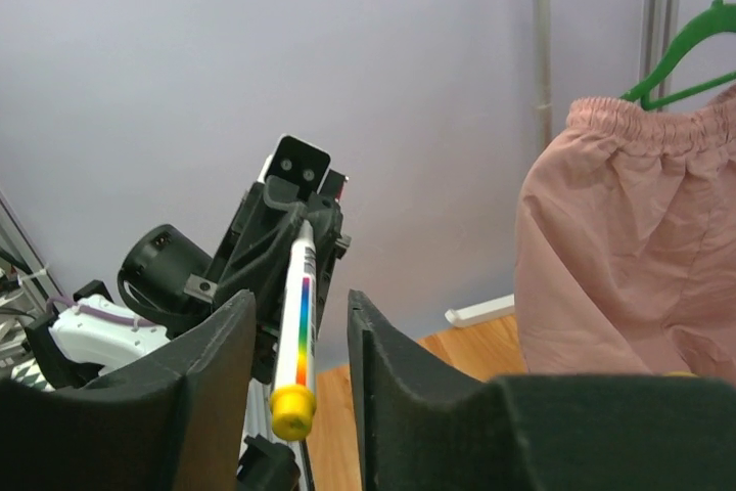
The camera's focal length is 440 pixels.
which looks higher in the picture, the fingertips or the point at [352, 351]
The fingertips.
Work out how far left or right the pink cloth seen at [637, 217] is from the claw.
30.4 centimetres to the right.
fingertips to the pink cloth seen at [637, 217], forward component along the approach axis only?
20.2 centimetres.
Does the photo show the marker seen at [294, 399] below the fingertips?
Yes.
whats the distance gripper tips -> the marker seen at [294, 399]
4.8 centimetres.
